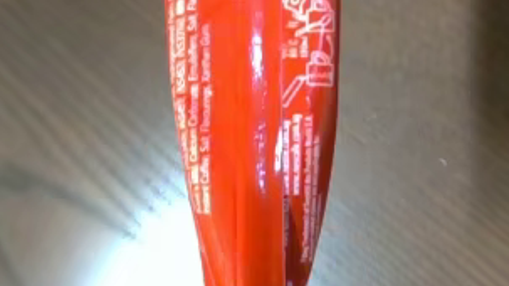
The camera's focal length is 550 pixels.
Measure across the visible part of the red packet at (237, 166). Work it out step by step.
Actual size: about 2.3 cm
Edge pixels: (183, 166), (330, 166)
Apparent size = 330 - 183 = 147 px
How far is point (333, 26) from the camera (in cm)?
8.3
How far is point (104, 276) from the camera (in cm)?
27.0
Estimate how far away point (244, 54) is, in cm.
8.0
